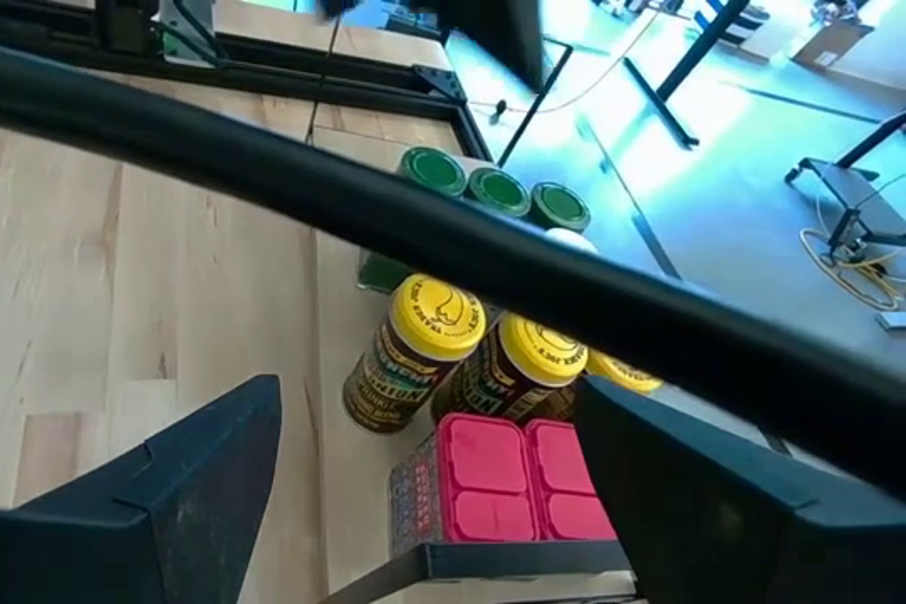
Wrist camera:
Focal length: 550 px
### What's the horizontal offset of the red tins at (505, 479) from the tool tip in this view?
Taken left-right from the claw, the red tins at (505, 479) are located 50 millimetres right.

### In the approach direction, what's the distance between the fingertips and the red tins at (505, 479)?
Ignoring sideways offset, the red tins at (505, 479) are ahead of the fingertips along the tool axis by 120 millimetres.

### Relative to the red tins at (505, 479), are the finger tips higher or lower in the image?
In the image, the finger tips appear higher than the red tins at (505, 479).

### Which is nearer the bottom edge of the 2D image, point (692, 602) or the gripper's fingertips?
Point (692, 602) is nearer the bottom of the 2D image than the gripper's fingertips.

